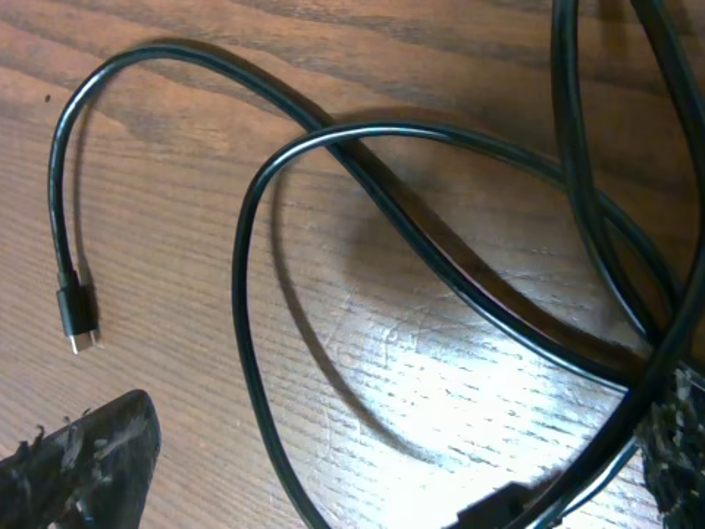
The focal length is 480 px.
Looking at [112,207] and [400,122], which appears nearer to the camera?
[400,122]

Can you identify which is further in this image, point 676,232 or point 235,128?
point 235,128

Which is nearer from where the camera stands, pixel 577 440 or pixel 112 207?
pixel 577 440

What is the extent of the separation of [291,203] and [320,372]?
0.169 feet

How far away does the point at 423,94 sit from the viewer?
11.8cm

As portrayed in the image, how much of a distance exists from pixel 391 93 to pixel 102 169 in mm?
117

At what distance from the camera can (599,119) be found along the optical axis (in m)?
0.099

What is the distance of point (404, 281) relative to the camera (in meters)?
0.128

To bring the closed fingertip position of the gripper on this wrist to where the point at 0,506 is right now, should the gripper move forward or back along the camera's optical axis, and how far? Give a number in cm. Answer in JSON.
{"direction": "back", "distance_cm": 3.3}

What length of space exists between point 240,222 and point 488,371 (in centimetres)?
8.4

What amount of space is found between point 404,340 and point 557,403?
4.2 centimetres

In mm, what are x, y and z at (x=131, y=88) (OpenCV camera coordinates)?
(-75, -60, 166)

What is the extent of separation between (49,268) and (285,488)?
13.4 cm

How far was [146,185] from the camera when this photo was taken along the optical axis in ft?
0.557

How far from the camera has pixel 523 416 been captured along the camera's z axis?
117 mm

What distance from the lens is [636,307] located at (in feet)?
0.319

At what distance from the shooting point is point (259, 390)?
0.157 metres

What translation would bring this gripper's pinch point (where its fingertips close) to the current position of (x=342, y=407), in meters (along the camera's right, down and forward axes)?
(-0.009, 0.009, 0.049)

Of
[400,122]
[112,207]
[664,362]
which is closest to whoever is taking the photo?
[664,362]

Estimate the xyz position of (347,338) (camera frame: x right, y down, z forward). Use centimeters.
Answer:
(-0.1, 2.2, 13.9)

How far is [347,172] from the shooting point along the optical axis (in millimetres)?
131

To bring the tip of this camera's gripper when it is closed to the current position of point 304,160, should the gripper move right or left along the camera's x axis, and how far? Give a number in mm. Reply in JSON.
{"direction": "left", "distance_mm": 19}

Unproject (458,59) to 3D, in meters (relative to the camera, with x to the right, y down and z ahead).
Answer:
(0.026, -0.049, 0.112)

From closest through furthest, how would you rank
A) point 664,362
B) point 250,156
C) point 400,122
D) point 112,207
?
point 664,362 → point 400,122 → point 250,156 → point 112,207

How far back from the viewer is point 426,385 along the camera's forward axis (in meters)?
0.129

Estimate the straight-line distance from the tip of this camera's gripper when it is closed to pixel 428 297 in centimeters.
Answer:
4.2

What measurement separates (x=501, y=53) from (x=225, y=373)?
5.08 inches
